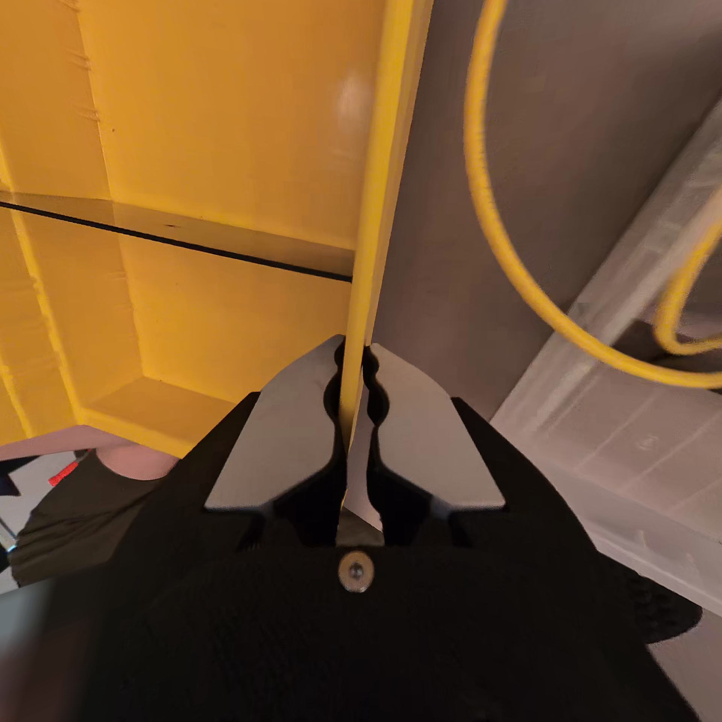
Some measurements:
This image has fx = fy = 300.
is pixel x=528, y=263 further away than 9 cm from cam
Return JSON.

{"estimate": true}

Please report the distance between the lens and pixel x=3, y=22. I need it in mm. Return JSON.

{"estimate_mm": 140}

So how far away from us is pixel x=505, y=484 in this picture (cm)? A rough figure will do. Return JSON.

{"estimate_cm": 7}

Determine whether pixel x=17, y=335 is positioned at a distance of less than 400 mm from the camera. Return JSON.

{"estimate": true}

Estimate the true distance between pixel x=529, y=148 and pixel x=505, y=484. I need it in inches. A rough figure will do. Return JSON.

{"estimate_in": 8}

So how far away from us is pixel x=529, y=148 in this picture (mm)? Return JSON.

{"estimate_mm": 177}

